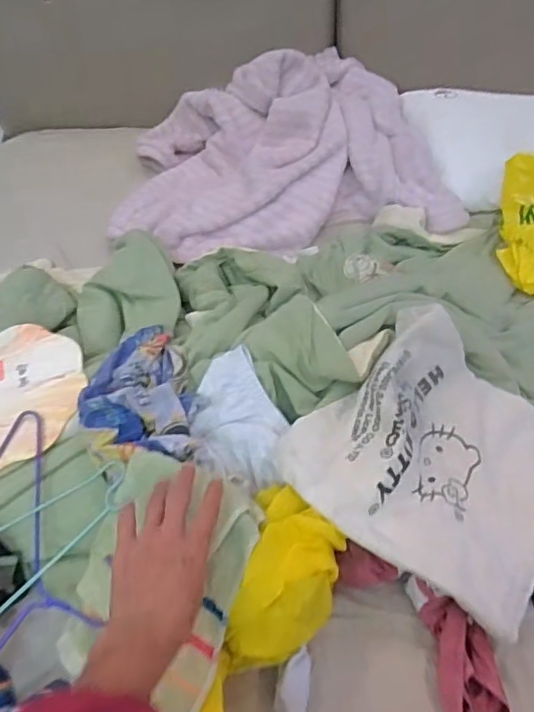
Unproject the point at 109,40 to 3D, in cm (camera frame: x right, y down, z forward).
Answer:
(-40.1, -80.3, 143.6)

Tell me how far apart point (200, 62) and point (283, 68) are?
14.32 inches

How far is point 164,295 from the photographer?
901 mm

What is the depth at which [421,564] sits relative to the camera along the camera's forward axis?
1.864 feet

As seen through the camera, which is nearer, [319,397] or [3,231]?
[319,397]

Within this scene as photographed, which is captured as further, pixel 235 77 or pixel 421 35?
pixel 421 35

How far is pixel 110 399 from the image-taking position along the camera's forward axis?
64.3 centimetres

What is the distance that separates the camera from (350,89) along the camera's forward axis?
1.296m

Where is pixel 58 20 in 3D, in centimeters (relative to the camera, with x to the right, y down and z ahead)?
(-51.3, -82.5, 138.7)

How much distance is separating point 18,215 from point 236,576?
1149mm

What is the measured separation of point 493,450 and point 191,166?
92.2 cm

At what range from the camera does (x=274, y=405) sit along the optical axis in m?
0.716

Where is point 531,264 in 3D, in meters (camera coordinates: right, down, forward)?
(0.438, -0.151, 0.933)

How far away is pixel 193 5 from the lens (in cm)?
142.0

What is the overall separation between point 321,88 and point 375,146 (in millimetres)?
225

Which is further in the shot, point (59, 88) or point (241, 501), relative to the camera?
point (59, 88)

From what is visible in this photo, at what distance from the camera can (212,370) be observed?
0.720 meters

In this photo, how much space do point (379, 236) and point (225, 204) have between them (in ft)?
1.022

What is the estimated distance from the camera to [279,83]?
4.129 feet

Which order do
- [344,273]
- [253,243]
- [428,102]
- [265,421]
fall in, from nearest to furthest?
1. [265,421]
2. [344,273]
3. [253,243]
4. [428,102]

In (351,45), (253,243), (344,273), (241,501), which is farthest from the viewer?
(351,45)

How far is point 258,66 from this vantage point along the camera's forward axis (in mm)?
1270

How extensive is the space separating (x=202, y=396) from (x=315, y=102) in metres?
0.864
